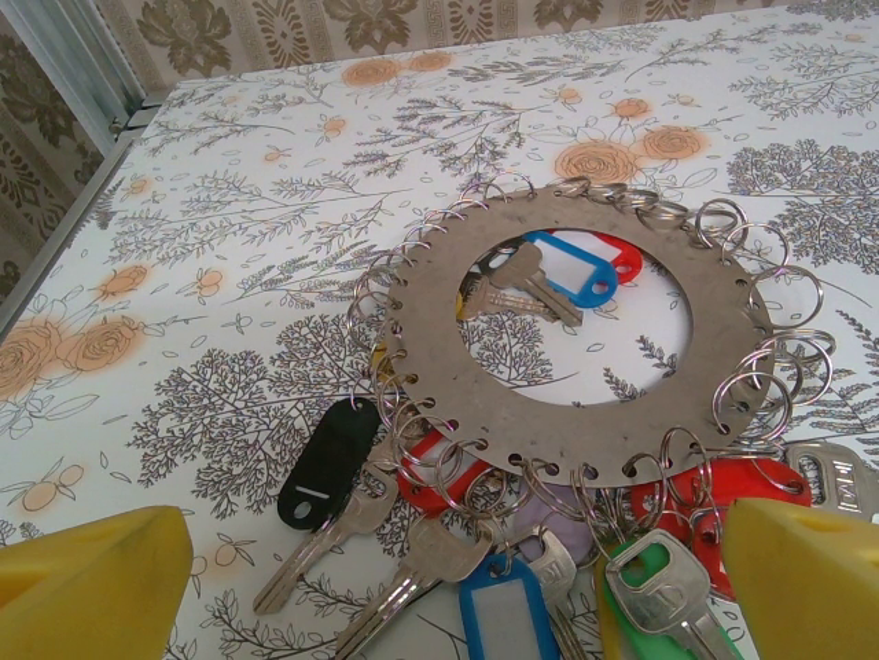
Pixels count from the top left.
Query: Need the black tag's length.
a) 1.9 inches
b) 2.9 inches
c) 4.5 inches
d) 6.9 inches
Result: a
Query: Which one is more in the foreground, the black tag or the blue-tagged key located at <504, 615>?
a) the blue-tagged key
b) the black tag
Result: a
Query: How far does the plain silver key located at <364, 512> lie from the point of view of this shot?
a) 1.4 inches
b) 6.6 inches
c) 3.0 inches
d) 14.2 inches
Result: b
Query: I want to know how far the red key located at <426, 498> is from the camera.
a) 6.5 inches
b) 18.8 inches
c) 32.0 inches
d) 11.0 inches
Result: a
